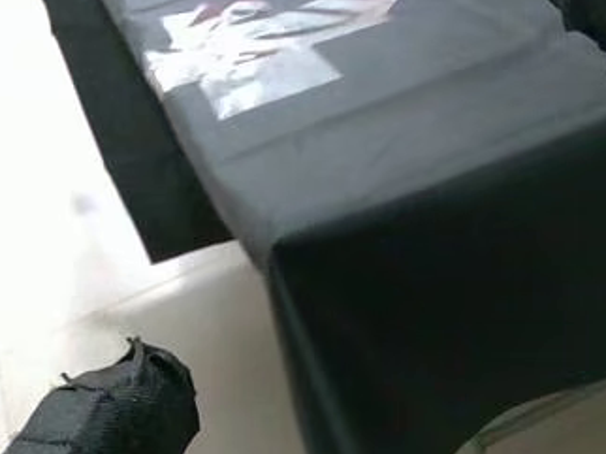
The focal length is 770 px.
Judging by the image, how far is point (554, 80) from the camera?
306 millimetres

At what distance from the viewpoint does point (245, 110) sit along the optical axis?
1.114 ft

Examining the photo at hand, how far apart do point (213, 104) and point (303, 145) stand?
69mm

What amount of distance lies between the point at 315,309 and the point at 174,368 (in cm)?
16.1

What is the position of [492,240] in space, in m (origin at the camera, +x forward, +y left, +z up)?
(0.268, -0.067, -0.005)

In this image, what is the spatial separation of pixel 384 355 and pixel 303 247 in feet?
0.16

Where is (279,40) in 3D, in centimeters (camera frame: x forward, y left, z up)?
(39.8, 1.1, 9.3)

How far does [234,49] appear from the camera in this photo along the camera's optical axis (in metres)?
0.40

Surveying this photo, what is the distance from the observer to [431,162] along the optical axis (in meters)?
0.27

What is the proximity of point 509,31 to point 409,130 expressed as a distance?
0.322 feet

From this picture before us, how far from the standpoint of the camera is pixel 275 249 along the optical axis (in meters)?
0.26

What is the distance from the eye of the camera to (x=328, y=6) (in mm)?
424

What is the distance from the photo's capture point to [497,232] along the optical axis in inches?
10.57

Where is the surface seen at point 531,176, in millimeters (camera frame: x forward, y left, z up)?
(266, -81, 18)

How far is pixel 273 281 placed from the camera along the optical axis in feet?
0.85

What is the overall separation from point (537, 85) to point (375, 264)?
10.7cm

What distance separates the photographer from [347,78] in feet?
1.13
